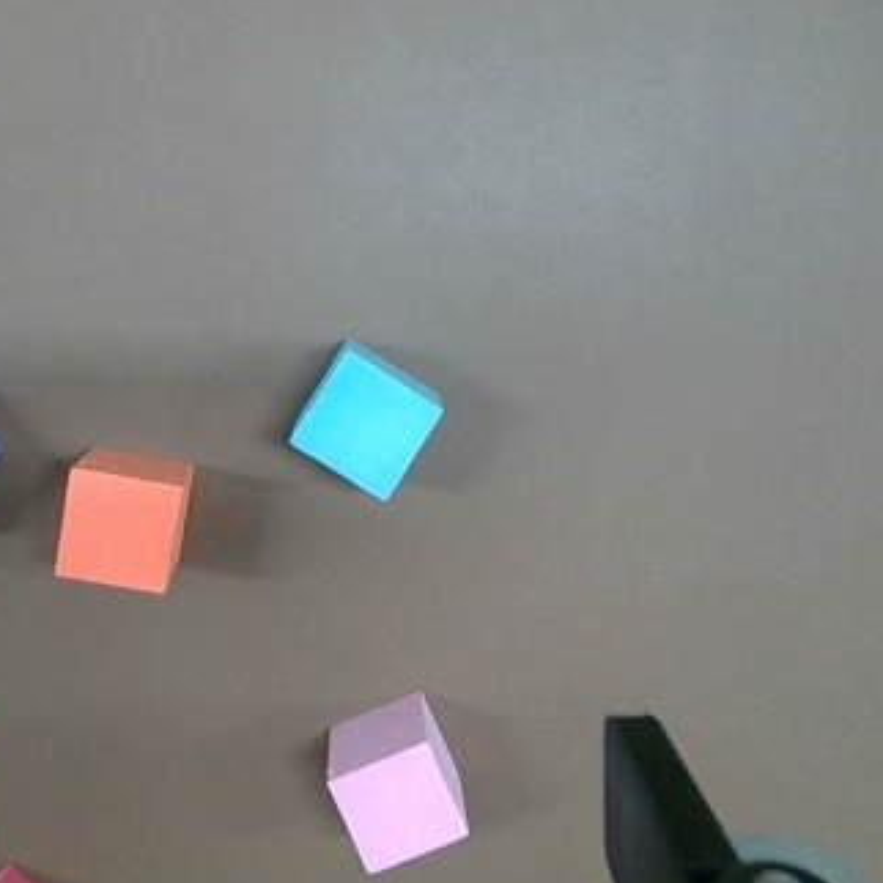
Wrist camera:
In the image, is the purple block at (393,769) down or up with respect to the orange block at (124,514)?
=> down
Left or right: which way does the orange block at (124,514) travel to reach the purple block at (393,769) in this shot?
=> right
